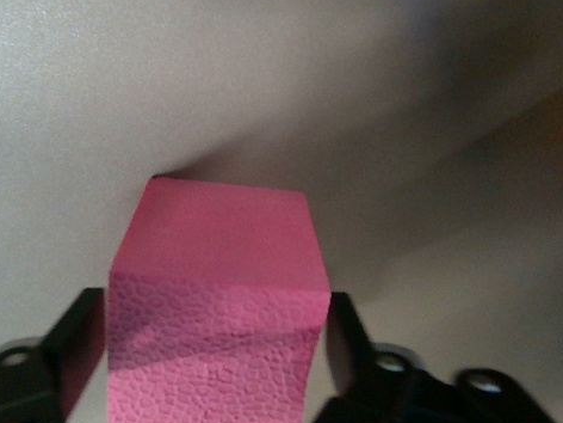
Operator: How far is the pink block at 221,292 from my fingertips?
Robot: 5.0 cm
